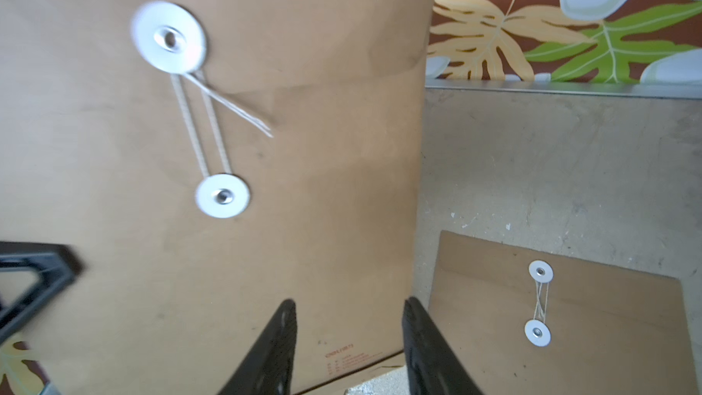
Prompt: quick check: the round white disc at (537, 330) left or right of the tool tip
Response: Right.

Prompt: What is the forward (approach-axis) distance from the jaw tips to the round white disc at (537, 330)? In centimetres, please. A rough figure will do.
Response: Roughly 12 centimetres.

Prompt: Give the vertical distance between the gripper's pointing direction and the round white disc at (537, 330) in the hand-mounted camera view. In centimetres, please. A rough figure will do.
Response: Down: 20 centimetres.

